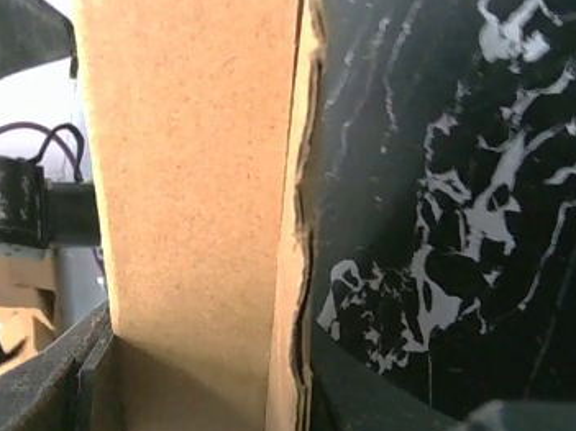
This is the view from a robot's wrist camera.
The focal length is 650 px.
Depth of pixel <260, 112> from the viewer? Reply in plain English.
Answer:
Looking through the camera, pixel <260, 112> is about 9 centimeters away.
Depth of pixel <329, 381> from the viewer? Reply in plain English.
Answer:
Looking through the camera, pixel <329, 381> is about 9 centimeters away.
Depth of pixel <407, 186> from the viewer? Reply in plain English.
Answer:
Looking through the camera, pixel <407, 186> is about 22 centimeters away.
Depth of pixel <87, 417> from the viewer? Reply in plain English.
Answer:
Looking through the camera, pixel <87, 417> is about 9 centimeters away.
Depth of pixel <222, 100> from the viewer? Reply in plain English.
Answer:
Looking through the camera, pixel <222, 100> is about 8 centimeters away.
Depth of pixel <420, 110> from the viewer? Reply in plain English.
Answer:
Looking through the camera, pixel <420, 110> is about 22 centimeters away.
